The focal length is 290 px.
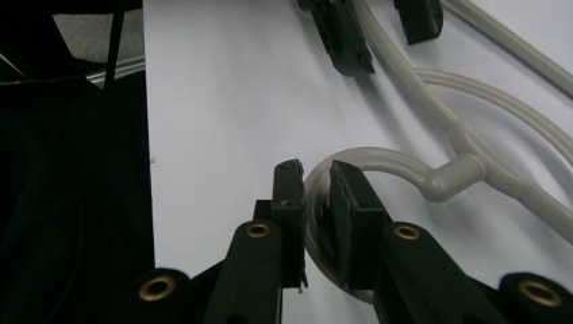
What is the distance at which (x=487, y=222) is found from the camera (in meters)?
0.147

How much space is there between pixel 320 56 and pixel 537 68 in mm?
137

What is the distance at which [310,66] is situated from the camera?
0.673 ft

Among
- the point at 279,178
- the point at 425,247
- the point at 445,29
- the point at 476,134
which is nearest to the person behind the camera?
the point at 425,247

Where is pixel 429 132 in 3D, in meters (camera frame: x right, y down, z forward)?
(0.085, -0.017, 0.173)

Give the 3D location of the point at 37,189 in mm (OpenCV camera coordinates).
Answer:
(-173, 19, 202)

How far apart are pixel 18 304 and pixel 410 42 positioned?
0.941 ft

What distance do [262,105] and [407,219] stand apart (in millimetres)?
111

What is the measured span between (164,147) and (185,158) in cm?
1.8

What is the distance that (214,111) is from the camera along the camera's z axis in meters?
0.196

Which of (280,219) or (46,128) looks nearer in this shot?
(280,219)

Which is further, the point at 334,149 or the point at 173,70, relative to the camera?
the point at 173,70

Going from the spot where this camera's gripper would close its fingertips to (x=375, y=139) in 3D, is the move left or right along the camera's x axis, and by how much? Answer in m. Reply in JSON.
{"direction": "right", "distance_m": 0.044}

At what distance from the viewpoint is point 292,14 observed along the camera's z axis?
0.756ft

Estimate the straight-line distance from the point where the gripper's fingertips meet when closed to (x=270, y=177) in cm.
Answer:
6.1

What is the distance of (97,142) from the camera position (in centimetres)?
23.6

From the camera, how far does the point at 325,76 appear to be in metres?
0.200

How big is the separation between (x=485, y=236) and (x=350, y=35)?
4.73 inches

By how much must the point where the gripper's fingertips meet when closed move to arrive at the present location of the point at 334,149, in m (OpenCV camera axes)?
(0.020, -0.014, 0.062)

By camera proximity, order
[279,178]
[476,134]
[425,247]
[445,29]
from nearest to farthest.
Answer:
[425,247] → [279,178] → [476,134] → [445,29]

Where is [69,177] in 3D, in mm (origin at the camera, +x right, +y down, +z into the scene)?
(-163, 12, 219)

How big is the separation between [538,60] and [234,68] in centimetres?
20.1

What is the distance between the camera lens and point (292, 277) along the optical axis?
0.073 m

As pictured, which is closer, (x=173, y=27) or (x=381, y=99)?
(x=381, y=99)

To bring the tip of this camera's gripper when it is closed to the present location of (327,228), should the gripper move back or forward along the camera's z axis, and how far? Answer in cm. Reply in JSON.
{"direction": "back", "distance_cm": 2.6}

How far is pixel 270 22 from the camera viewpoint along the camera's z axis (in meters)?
0.229

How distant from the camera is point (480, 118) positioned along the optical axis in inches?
6.84
